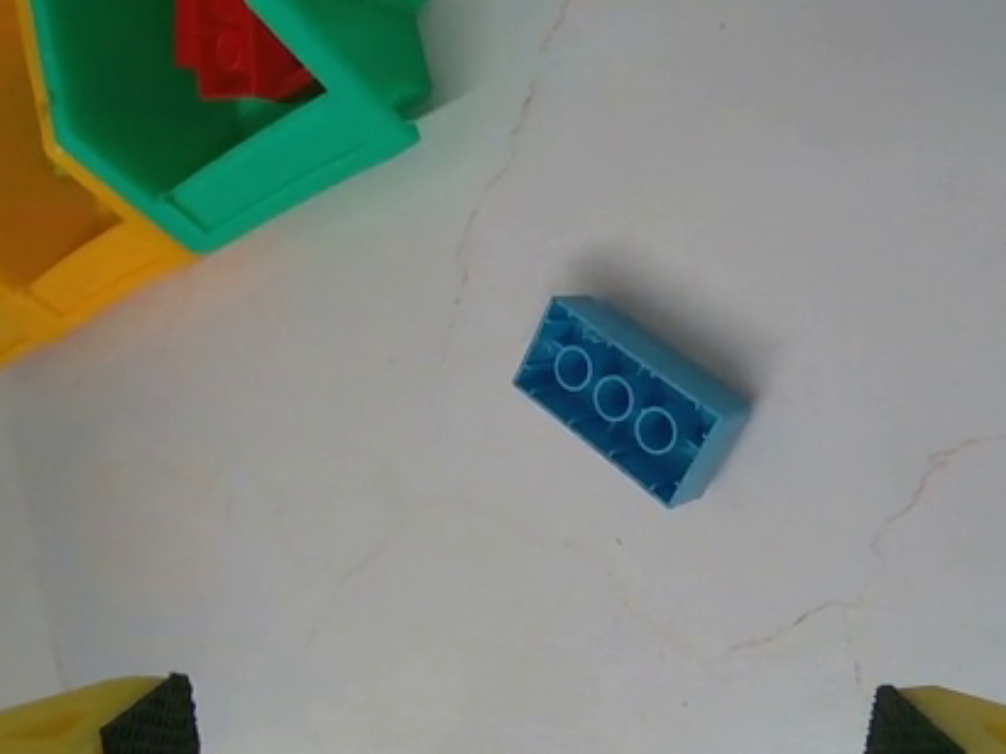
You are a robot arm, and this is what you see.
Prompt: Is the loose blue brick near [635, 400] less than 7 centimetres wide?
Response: Yes

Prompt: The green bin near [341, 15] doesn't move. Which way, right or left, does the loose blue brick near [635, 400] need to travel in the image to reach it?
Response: Left

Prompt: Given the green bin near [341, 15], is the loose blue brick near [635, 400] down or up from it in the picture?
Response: Down

